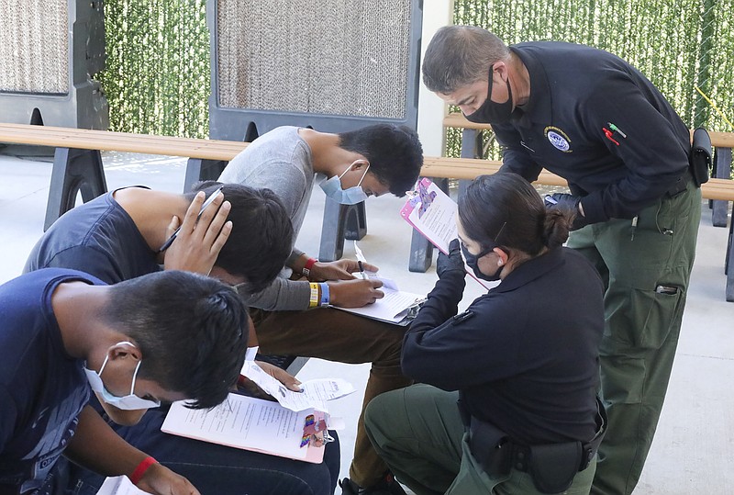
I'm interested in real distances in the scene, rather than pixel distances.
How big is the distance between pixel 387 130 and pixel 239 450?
1.25 meters

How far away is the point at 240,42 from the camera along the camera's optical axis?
615 cm

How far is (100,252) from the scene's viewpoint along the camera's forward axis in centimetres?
195

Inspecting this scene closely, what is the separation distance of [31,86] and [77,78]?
1.20 feet

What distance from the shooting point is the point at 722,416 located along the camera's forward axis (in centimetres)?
332

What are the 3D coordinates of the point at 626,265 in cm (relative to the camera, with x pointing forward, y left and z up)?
(255, -78, -5)

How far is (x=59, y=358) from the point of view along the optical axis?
5.12 feet

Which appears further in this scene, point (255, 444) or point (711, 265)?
point (711, 265)

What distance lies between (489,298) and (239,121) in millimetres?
4508

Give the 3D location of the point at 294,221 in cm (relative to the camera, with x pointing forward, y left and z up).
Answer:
(272, 23, 8)

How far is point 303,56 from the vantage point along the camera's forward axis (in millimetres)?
6176

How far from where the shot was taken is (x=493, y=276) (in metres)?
2.12

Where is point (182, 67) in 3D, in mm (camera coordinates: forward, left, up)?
(7062, 1534, 1492)

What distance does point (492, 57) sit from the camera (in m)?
2.47

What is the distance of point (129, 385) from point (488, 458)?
0.91 meters

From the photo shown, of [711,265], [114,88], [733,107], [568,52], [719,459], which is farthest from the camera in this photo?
[114,88]

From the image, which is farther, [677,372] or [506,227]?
[677,372]

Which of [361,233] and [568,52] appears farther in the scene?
[361,233]

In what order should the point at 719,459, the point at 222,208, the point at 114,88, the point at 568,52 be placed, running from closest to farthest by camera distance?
the point at 222,208 < the point at 568,52 < the point at 719,459 < the point at 114,88

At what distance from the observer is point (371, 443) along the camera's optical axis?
2.58m

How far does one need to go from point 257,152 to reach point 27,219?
3221 mm

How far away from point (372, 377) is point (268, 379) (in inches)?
23.0

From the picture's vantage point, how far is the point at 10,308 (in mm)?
1533
